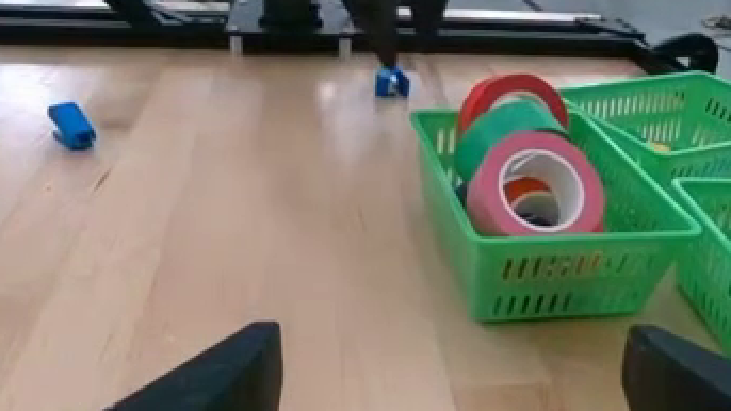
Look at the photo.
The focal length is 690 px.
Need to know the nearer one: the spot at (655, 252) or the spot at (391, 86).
the spot at (655, 252)

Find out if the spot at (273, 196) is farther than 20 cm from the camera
yes

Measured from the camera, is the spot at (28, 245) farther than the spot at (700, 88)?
no

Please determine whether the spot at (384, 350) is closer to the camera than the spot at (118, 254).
yes

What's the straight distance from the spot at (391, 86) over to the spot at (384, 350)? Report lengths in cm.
around 34.0 cm

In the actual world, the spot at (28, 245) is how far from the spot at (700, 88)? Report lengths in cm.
around 46.9 cm

